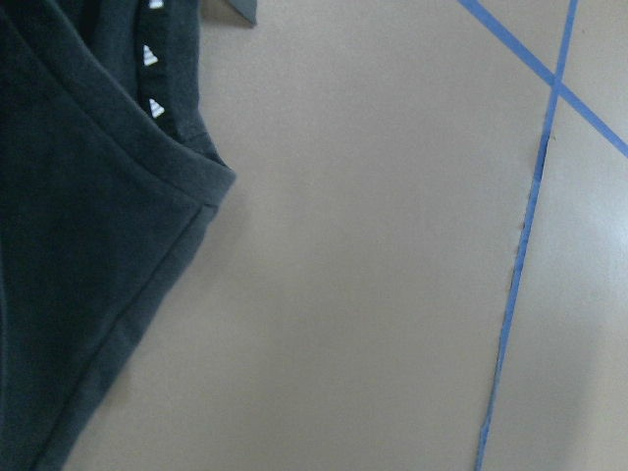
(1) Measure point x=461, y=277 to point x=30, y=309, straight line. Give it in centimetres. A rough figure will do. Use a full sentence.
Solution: Point x=30, y=309 lies at a distance from point x=461, y=277 of about 23 cm.
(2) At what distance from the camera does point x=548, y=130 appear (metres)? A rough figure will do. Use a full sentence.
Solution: The depth of point x=548, y=130 is 0.34 m.
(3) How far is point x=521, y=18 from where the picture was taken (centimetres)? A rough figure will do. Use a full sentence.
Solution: The estimated depth of point x=521, y=18 from the camera is 31 cm.
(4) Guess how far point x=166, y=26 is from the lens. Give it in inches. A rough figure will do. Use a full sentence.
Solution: Point x=166, y=26 lies at roughly 7 in from the camera.
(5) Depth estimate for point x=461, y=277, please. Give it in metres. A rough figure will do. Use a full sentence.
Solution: In this image, the depth of point x=461, y=277 is roughly 0.29 m.
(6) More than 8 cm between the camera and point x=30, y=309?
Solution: yes
